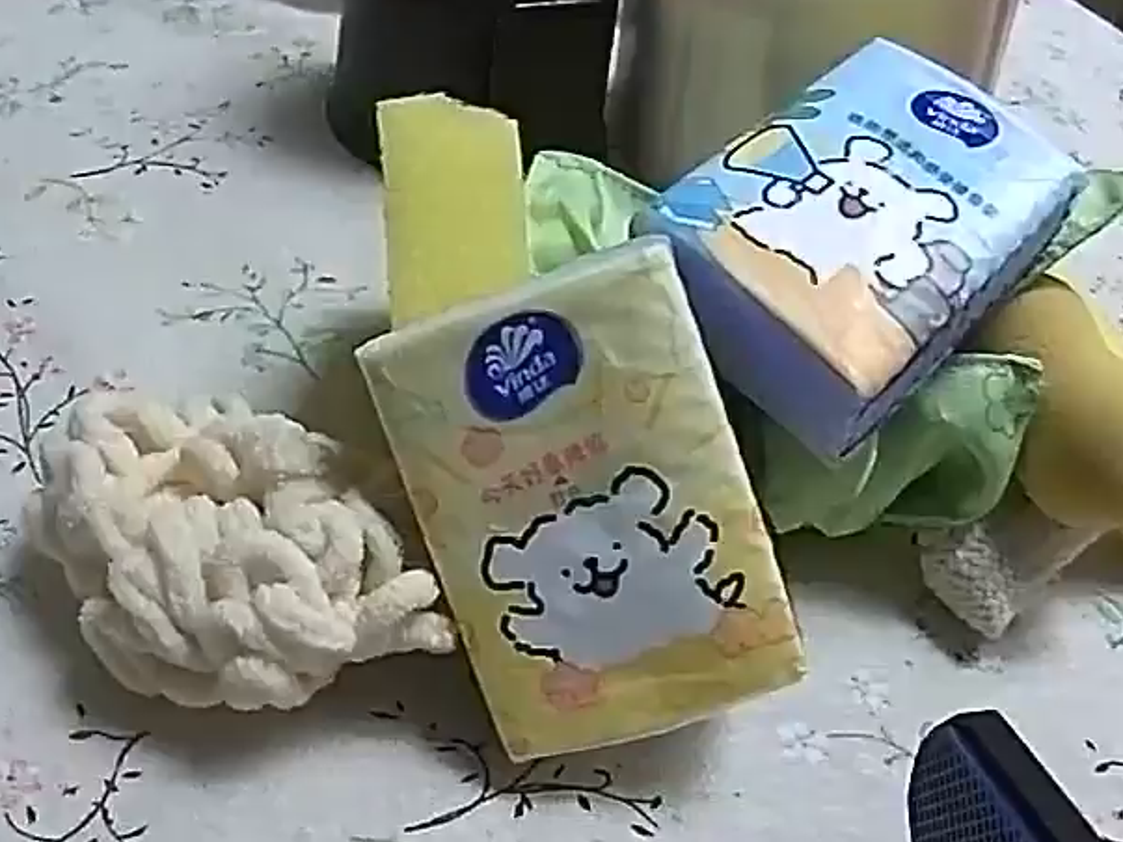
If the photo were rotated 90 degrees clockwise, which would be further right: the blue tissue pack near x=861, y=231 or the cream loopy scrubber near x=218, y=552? The blue tissue pack.
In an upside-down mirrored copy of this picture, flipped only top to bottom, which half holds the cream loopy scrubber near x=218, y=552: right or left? Left.
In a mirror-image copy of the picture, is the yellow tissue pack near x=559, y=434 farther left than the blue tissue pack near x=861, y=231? No.
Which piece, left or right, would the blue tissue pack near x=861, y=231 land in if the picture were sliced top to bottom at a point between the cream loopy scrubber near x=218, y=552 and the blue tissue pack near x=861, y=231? Right.
